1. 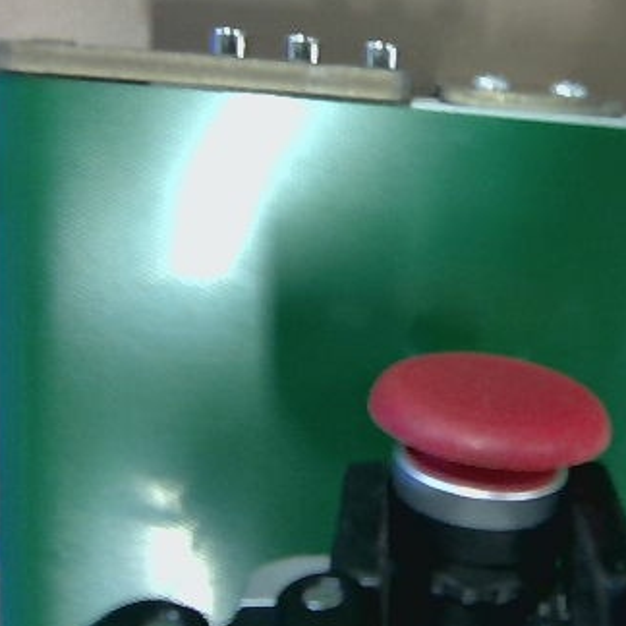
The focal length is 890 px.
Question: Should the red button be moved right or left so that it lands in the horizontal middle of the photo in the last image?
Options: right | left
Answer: left

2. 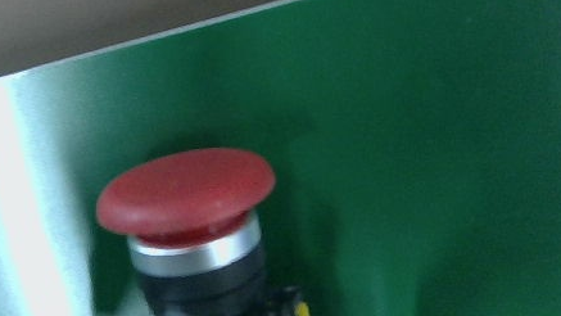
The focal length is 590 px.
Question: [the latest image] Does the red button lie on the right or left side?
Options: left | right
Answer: left

